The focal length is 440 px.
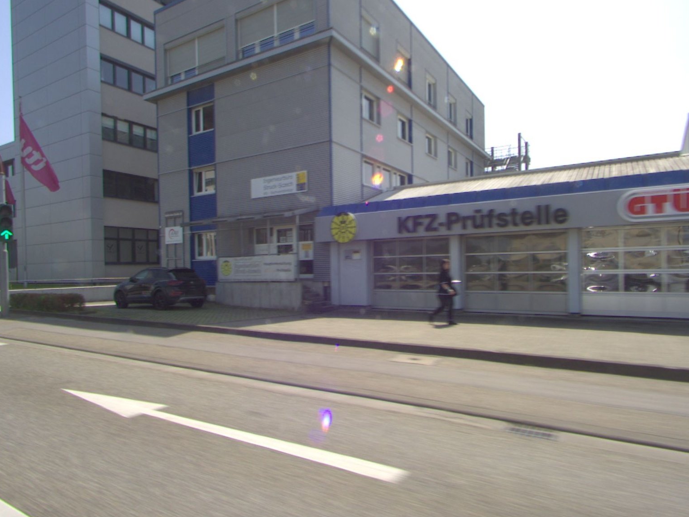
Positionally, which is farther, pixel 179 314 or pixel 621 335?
pixel 179 314

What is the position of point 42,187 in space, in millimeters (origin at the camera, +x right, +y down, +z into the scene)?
(-19459, -4412, 28692)

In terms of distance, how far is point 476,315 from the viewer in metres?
14.1

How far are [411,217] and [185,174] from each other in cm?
1231

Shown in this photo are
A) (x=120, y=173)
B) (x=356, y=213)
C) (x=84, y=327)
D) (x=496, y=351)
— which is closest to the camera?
(x=496, y=351)

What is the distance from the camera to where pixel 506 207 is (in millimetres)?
13255

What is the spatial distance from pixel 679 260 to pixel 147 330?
21678 millimetres

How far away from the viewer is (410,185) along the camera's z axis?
23.8 m

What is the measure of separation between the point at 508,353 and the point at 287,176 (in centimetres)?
1301

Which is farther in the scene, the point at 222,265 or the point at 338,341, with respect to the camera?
the point at 222,265

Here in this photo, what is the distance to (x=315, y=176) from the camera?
17611 mm

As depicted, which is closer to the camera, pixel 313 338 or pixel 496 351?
pixel 496 351

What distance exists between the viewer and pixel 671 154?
51.0 ft

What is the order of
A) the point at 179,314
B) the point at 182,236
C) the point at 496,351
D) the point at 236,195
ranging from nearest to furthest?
the point at 496,351, the point at 179,314, the point at 236,195, the point at 182,236

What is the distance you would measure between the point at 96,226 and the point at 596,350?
26346 millimetres

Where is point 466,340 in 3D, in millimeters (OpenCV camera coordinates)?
(2456, 1598, 8881)

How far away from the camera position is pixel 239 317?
1362 cm

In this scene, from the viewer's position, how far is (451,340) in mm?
8972

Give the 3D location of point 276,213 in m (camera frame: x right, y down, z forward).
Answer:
(-2.66, -1.70, 17.41)

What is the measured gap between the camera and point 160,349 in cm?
841

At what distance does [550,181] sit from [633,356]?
9.96 meters

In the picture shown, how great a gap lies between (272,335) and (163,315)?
272 inches

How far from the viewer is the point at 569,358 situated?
23.0 feet
